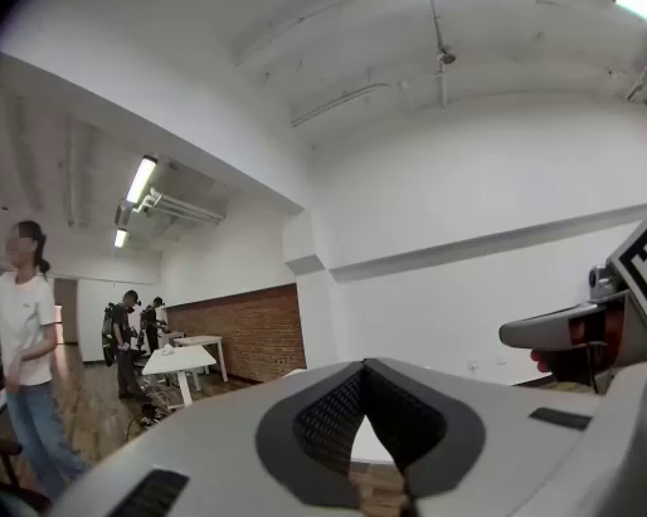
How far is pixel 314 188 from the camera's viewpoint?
6.854 feet

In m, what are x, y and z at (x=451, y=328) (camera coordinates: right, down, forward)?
(1.096, 0.610, 1.353)

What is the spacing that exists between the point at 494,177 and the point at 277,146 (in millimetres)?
1984

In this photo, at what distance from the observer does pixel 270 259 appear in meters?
2.393

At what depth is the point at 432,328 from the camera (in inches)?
56.51

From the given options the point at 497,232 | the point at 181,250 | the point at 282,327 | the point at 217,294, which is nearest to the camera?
the point at 497,232

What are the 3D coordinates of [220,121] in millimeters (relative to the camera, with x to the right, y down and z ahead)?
(-740, -959, 1130)

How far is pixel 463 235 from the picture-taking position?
130.4cm

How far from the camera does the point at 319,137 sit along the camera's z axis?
83.28 inches

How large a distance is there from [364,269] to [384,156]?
46.30 inches

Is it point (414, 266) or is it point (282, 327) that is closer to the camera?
point (414, 266)

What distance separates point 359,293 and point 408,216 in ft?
2.857

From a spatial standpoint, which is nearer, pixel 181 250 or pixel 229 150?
pixel 229 150

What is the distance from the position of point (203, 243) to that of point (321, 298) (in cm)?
270.8

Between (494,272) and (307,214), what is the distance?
72.08 inches

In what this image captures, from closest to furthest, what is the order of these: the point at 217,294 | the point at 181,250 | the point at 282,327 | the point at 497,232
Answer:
the point at 497,232 → the point at 282,327 → the point at 217,294 → the point at 181,250

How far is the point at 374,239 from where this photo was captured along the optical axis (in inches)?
66.22

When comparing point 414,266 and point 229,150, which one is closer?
point 229,150

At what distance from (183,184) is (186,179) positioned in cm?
15.2

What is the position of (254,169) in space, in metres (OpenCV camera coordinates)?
(-0.545, -0.697, 1.410)

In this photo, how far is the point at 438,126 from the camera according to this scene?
1.506m

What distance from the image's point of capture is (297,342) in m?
2.093

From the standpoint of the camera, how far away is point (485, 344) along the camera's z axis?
3.849 ft
